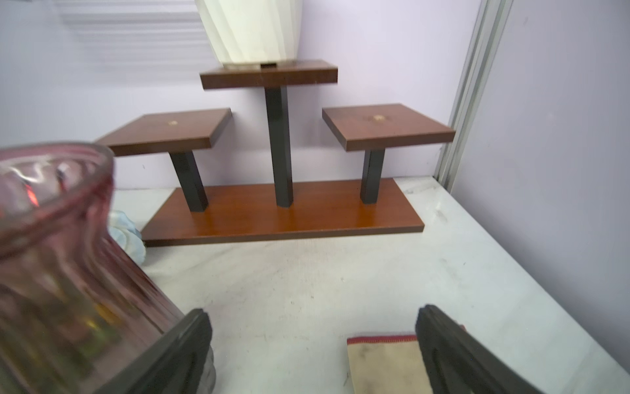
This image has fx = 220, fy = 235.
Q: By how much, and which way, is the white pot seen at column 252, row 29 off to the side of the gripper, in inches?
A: 2.6 inches to the left
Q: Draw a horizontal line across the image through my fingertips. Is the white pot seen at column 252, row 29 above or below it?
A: above
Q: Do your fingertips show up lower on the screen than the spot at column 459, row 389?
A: no
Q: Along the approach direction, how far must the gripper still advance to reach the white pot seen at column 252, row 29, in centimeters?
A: 22.3 centimeters
